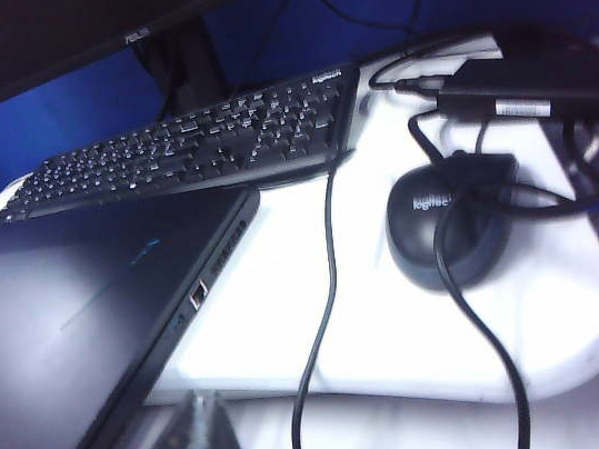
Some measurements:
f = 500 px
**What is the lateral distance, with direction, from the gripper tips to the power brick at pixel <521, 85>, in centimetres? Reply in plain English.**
The left/right gap between the gripper fingers and the power brick at pixel <521, 85> measures 18.6cm right.

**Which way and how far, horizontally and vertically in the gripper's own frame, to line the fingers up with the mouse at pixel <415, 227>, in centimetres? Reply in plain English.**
The in-plane displacement from the gripper axis to the mouse at pixel <415, 227> amounts to 8.8cm right and 6.1cm down.

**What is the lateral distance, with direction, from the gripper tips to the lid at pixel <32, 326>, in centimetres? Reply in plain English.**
The left/right gap between the gripper fingers and the lid at pixel <32, 326> measures 13.8cm left.

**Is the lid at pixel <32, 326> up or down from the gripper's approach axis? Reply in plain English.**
In the gripper's own frame, the vertical direction toward the lid at pixel <32, 326> is down.

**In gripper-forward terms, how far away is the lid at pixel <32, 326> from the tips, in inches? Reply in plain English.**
The lid at pixel <32, 326> lies ahead of the gripper tips, along the gripper axis, by 7.0in.

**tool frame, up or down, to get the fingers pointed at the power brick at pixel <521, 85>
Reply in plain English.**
In gripper coordinates, pointing straight at the power brick at pixel <521, 85> requires the gripper to move down.

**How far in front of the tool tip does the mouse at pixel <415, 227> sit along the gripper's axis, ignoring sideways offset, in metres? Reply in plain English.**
The forward offset of the mouse at pixel <415, 227> from the gripper's fingertips along the gripper's pointing direction is 0.146m.

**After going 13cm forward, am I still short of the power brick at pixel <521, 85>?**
Yes

